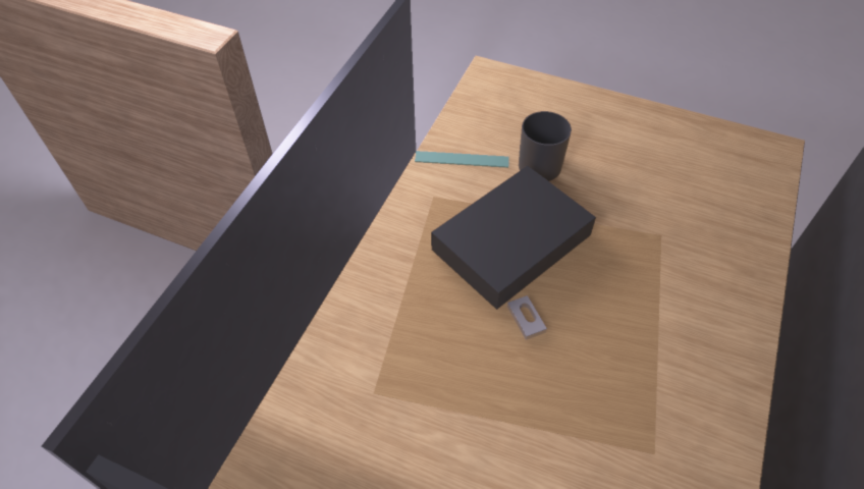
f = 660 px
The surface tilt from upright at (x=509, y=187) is 90 degrees.
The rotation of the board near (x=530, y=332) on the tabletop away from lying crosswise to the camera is 68 degrees.
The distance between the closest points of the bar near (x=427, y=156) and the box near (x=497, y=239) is 5.4 cm.
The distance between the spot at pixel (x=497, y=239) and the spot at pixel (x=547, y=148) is 21.5 cm.
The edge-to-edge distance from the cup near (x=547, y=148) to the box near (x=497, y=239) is 1.5 cm.
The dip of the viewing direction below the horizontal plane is 53 degrees.
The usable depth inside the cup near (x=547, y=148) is 9.7 cm.
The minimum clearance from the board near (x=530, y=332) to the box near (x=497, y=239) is 0.6 cm.
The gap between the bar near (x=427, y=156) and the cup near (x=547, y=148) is 2.0 cm.
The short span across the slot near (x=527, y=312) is 1.9 cm.
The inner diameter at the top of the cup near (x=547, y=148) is 9.0 cm.
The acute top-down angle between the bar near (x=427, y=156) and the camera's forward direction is 84 degrees.
